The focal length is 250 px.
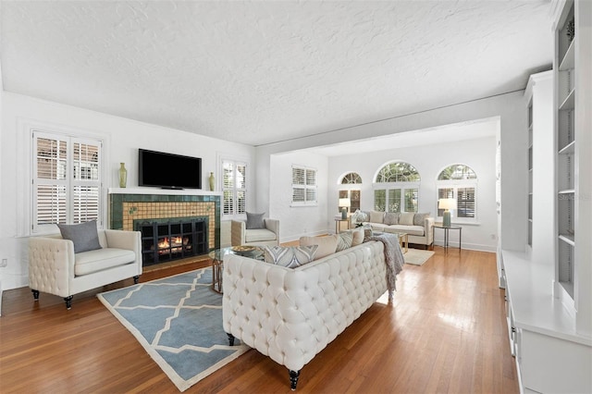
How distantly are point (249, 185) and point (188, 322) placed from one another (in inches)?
175

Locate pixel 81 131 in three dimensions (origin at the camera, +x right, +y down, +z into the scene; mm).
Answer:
(-3349, -1020, 3982)

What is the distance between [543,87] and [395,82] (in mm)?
1501

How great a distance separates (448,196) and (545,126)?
3.99 meters

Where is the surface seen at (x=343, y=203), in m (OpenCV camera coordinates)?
(1.52, 0.19, 8.12)

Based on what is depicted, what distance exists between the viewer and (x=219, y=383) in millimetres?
1683

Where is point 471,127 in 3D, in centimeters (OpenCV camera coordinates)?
(351, -140, 511)

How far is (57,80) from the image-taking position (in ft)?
9.80

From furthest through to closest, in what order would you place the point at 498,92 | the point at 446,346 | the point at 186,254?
the point at 186,254
the point at 498,92
the point at 446,346

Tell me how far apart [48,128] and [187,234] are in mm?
2627

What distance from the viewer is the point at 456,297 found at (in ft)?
10.4

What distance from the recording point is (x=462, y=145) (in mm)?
6223

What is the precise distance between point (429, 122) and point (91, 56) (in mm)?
4370

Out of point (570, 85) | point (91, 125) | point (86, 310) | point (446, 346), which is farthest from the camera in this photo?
point (91, 125)

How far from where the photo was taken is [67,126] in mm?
3846

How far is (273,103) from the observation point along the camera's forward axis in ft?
12.2

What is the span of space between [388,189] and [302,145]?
323 cm

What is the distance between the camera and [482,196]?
5969 mm

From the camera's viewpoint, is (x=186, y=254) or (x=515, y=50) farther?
(x=186, y=254)

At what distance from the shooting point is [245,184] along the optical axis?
6566 mm

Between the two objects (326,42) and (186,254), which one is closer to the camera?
(326,42)

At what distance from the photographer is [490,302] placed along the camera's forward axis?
9.77ft

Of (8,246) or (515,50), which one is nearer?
(515,50)
